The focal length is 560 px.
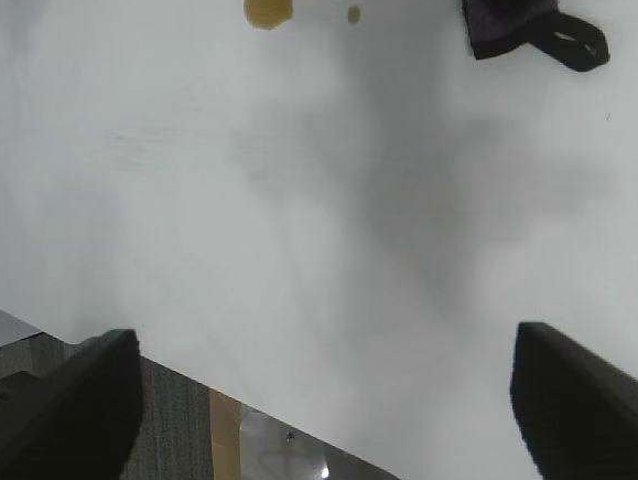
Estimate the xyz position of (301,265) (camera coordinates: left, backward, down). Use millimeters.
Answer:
(11, -358, 16)

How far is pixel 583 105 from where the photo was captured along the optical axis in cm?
25.3

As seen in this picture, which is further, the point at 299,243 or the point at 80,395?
the point at 299,243

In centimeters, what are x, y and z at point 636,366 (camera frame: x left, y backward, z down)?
(-14.4, -26.1, 5.7)

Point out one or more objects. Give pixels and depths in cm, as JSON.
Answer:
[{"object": "rag", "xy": [517, 16], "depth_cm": 24.0}]

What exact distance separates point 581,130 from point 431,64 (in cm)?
8.0

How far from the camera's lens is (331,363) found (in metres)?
0.36

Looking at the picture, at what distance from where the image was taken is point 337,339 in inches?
13.87

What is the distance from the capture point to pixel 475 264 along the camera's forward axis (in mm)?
294

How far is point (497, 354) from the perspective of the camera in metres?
0.30

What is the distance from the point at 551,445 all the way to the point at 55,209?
481 millimetres

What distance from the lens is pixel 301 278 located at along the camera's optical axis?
36.0 centimetres

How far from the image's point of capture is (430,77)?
289mm

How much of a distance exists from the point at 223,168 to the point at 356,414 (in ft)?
0.59

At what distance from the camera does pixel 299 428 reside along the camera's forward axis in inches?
15.02

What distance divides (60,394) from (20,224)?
504 millimetres

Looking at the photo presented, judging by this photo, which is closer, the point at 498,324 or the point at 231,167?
the point at 498,324

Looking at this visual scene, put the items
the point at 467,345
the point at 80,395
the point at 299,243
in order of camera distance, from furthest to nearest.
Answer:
the point at 299,243 → the point at 467,345 → the point at 80,395
